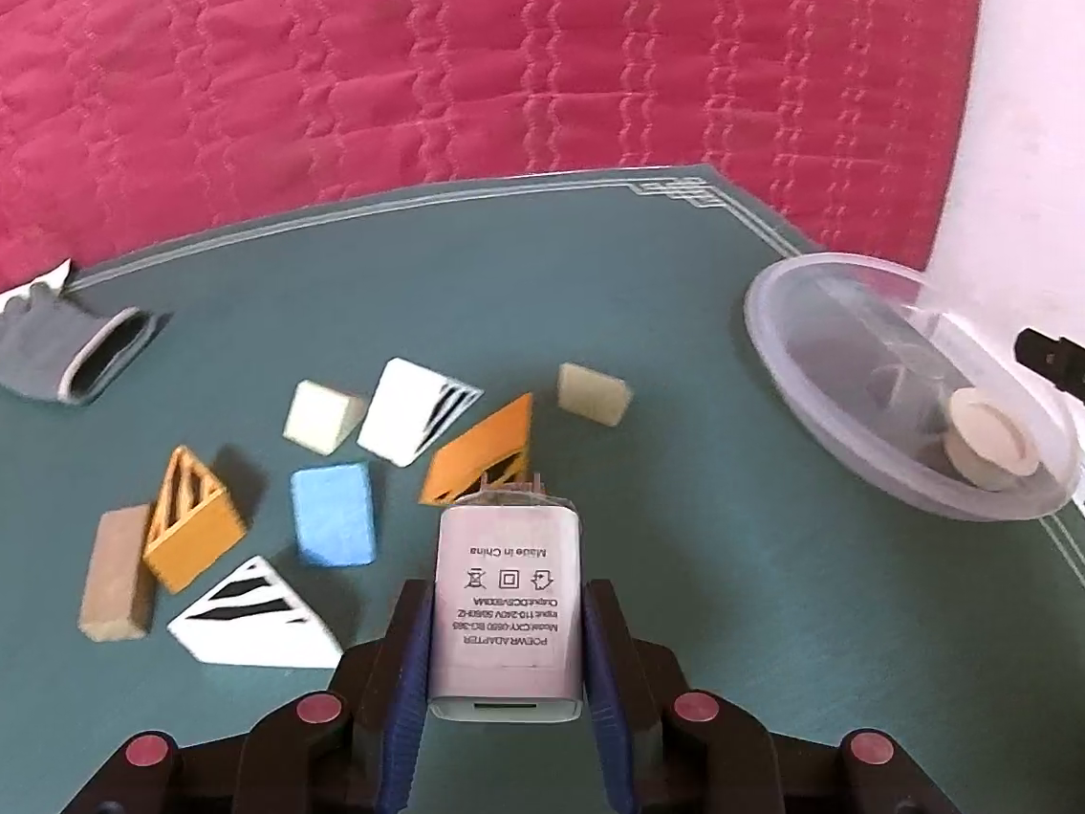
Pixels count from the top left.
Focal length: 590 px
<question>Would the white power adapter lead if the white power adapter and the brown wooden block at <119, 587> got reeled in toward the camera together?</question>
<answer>Yes</answer>
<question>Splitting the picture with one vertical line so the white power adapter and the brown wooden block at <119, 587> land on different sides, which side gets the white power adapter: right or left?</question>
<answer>Right</answer>
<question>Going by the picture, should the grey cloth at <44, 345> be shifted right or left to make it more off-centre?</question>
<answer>Left</answer>
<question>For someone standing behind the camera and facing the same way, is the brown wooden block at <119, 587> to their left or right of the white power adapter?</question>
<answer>Left</answer>
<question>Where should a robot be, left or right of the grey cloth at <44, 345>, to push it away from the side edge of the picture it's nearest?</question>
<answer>Left</answer>
